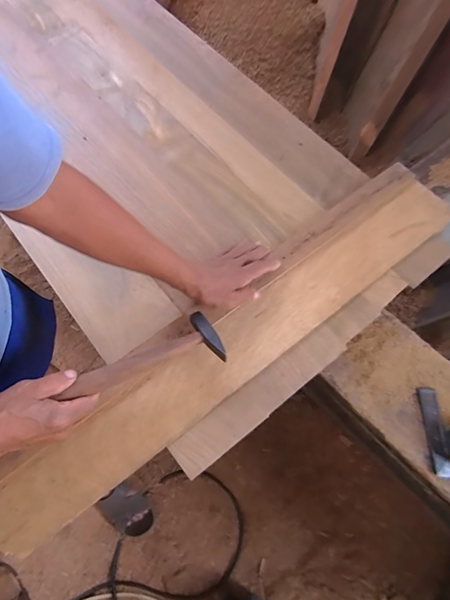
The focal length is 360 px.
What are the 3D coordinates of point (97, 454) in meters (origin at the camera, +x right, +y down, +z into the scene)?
(-0.182, 0.219, 0.482)

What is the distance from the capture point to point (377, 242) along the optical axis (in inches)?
25.87

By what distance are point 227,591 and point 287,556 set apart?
0.19 metres

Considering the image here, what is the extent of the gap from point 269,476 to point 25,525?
2.680 ft

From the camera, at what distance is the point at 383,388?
60.5 centimetres

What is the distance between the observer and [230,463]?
1115 millimetres

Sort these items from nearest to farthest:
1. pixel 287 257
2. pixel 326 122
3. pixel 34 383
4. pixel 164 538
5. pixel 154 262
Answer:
pixel 34 383 → pixel 154 262 → pixel 287 257 → pixel 164 538 → pixel 326 122

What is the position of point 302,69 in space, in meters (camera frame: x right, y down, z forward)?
(0.210, -0.644, 1.099)

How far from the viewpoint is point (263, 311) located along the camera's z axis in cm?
59.9

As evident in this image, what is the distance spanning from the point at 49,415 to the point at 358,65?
1.21 meters

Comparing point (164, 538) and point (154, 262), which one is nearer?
point (154, 262)

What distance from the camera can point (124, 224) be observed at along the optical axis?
449 mm

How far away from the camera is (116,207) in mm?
443

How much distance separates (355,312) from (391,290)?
0.08 m

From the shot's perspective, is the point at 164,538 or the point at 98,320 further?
the point at 164,538

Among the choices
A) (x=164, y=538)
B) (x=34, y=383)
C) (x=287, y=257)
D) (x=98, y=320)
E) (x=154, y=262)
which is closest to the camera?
(x=34, y=383)

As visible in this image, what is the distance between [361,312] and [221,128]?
0.46 metres

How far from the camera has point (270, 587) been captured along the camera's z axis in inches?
38.99

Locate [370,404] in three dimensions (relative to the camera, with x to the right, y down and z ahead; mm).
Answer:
(226, 167, 591)

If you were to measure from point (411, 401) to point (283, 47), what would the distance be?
39.05 inches

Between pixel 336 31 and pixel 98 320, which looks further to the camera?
pixel 336 31

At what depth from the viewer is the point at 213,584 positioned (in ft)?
3.15

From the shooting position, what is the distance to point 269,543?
3.367 ft
